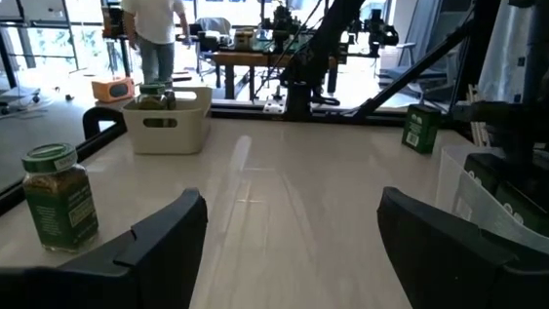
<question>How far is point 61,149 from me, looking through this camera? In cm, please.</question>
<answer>Its depth is about 31 centimetres.</answer>
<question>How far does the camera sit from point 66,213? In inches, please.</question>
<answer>About 12 inches from the camera.</answer>
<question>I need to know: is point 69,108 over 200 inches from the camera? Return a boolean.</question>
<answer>False</answer>
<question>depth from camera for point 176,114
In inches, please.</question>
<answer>21 inches.</answer>
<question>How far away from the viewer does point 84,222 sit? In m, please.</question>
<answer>About 0.33 metres.</answer>
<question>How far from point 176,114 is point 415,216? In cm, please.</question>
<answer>I get 51 centimetres.</answer>
